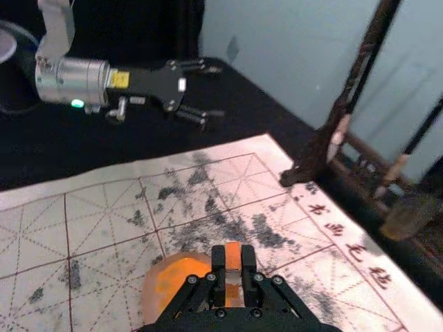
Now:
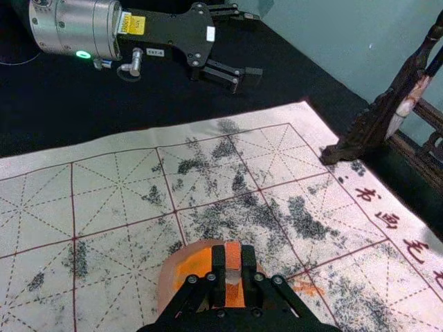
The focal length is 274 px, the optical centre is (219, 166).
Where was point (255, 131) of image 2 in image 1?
[224, 160]
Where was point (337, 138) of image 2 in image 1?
[294, 164]
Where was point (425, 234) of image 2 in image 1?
[363, 239]
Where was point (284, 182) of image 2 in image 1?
[249, 203]
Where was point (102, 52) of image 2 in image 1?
[93, 101]
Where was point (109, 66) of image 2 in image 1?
[97, 112]
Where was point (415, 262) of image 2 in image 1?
[355, 261]
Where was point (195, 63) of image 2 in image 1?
[170, 108]
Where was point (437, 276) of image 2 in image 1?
[372, 271]
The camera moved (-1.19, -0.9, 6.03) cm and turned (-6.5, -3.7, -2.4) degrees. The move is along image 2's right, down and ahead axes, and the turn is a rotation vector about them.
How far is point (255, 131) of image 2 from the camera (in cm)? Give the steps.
Same point in image 1: (224, 160)
Lens distortion: small
With the camera's turn undone = (224, 160) rotated by (6.5, 3.7, 2.4) degrees = (243, 129)
Shift in x = 243 − 255 = -12 px
Pixels from centre = 243 − 219 = 24 px
Depth = (focal length × move right − pixels from centre × move ahead) ÷ shift = (274 × (-1.19) − 24 × 6.03) ÷ (-12) = (-326.06 − 144.72) ÷ (-12) = -470.78 ÷ (-12) = 39.2 cm
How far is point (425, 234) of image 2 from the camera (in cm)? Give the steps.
Same point in image 1: (363, 239)
Lens distortion: small
With the camera's turn undone = (363, 239) rotated by (6.5, 3.7, 2.4) degrees = (380, 215)
Shift in x = 380 − 425 = -45 px
Pixels from centre = 380 − 219 = 161 px
Depth = (focal length × move right − pixels from centre × move ahead) ÷ shift = (274 × (-1.19) − 161 × 6.03) ÷ (-45) = (-326.06 − 970.83) ÷ (-45) = -1296.89 ÷ (-45) = 28.8 cm
